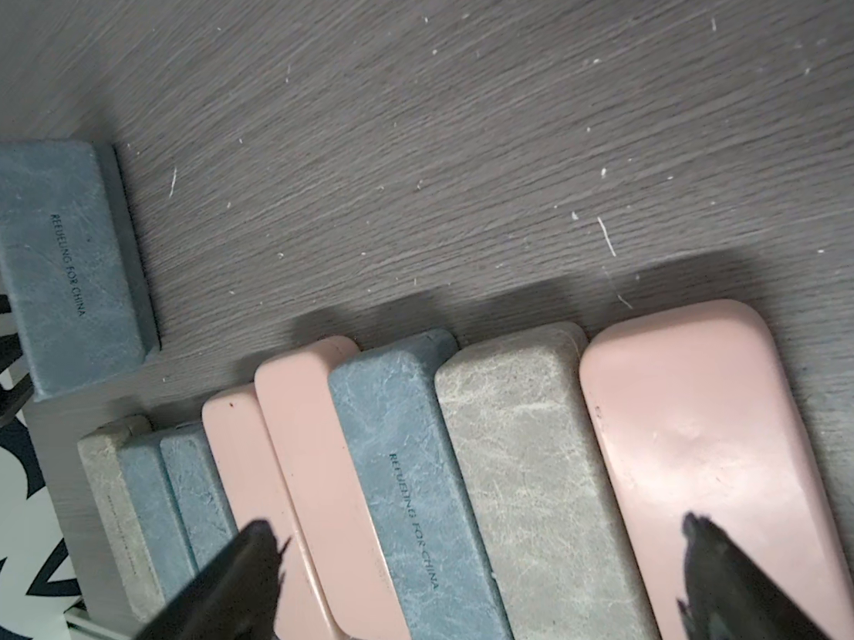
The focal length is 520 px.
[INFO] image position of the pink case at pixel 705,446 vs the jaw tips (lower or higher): higher
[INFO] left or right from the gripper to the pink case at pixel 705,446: right
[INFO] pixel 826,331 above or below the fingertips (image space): above
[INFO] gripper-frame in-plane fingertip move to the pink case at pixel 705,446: 70 mm to the right, 47 mm down
